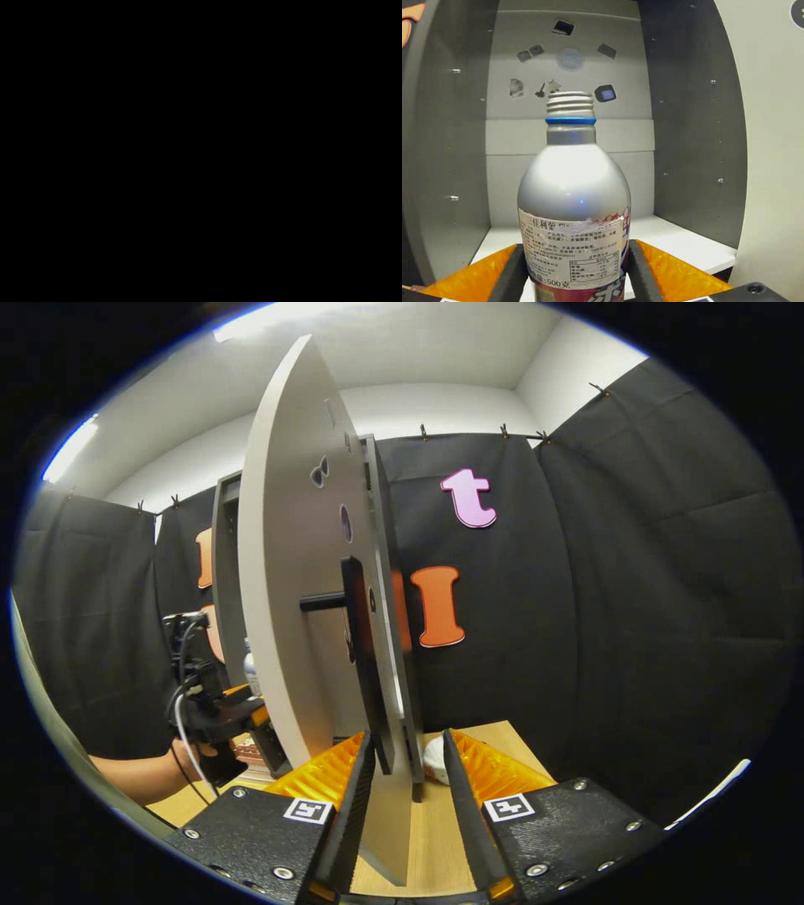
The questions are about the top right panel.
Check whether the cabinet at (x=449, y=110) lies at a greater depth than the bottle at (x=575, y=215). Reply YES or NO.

YES

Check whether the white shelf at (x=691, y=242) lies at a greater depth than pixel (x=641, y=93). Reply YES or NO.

NO

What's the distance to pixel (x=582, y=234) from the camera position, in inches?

4.0 inches

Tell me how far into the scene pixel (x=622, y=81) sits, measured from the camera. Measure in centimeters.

51.0 centimeters

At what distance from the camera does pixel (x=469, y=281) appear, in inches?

3.5 inches

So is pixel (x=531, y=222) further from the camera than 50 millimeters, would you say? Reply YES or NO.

YES

